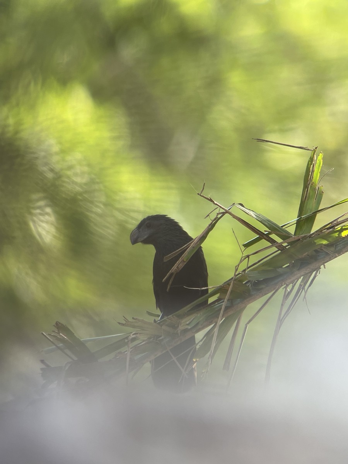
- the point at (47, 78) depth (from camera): 1.074 m
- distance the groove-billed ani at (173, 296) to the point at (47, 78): 0.480 m
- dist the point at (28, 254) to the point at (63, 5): 0.470 m
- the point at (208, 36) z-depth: 1.022 m
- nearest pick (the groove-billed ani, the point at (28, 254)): The groove-billed ani
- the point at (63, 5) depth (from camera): 1.065 m
